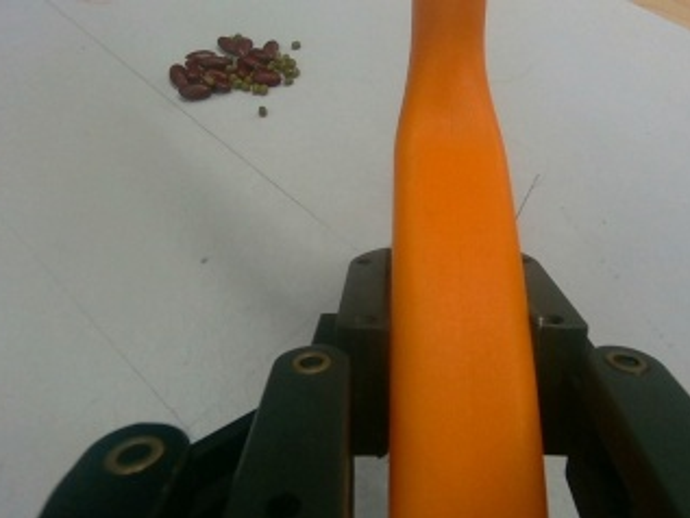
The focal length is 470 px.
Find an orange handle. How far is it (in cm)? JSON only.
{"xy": [464, 438], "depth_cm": 6.9}
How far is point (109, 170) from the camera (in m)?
0.210
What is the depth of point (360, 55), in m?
0.274
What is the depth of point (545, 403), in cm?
8.0
